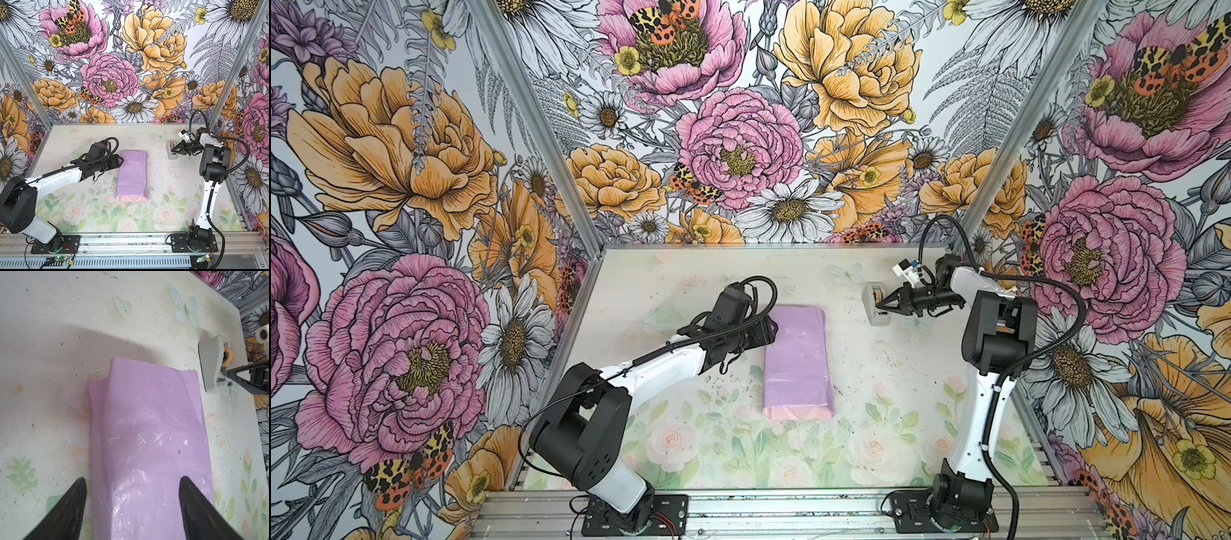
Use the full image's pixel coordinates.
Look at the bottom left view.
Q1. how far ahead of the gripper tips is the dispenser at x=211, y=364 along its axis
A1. Close to 0.280 m.

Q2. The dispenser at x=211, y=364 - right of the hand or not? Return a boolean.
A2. True

